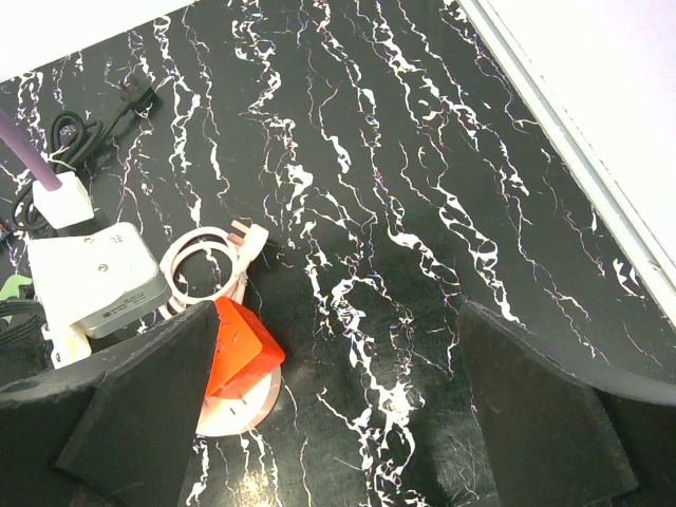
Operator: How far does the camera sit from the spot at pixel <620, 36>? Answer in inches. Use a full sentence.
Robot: Seen from the camera, the spot at pixel <620, 36> lies at a depth of 14.0 inches.
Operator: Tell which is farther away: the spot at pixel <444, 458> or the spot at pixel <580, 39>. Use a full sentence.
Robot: Checking the spot at pixel <444, 458> against the spot at pixel <580, 39>, the farther from the camera turns out to be the spot at pixel <580, 39>.
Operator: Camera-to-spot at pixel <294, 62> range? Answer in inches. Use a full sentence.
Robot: The distance from the camera to the spot at pixel <294, 62> is 20.7 inches.
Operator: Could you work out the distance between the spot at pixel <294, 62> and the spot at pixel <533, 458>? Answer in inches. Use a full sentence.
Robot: The direct distance between the spot at pixel <294, 62> and the spot at pixel <533, 458> works out to 21.0 inches.
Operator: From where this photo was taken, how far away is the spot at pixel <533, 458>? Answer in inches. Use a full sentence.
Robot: The image puts the spot at pixel <533, 458> at a depth of 3.6 inches.
